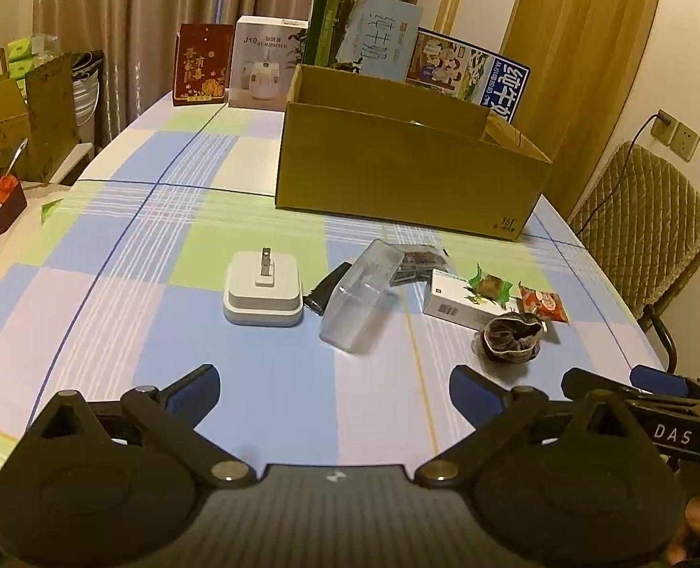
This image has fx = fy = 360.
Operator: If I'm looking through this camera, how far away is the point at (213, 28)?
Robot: Roughly 50.8 cm from the viewpoint.
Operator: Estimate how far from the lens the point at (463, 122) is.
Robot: Somewhere near 54.8 cm.
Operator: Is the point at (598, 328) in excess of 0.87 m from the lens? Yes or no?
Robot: no
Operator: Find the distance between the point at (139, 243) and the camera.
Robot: Somewhere near 31.6 cm.
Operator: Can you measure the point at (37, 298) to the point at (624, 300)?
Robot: They're about 115.7 cm apart.
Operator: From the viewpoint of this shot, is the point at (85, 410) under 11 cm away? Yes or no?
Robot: yes
